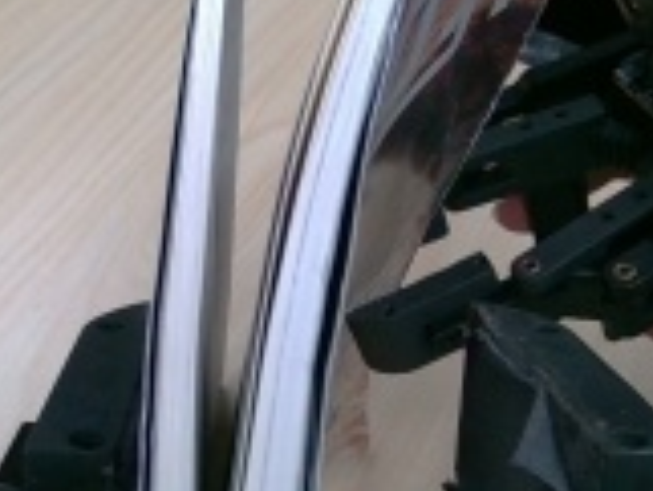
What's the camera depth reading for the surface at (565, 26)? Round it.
135 centimeters

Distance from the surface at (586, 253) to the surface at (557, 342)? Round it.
13 centimeters

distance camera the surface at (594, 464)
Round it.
8 centimeters

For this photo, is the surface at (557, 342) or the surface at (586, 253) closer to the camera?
the surface at (557, 342)

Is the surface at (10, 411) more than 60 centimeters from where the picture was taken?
no

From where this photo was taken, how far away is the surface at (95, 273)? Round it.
37 centimeters

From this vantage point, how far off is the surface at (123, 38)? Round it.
47 centimeters

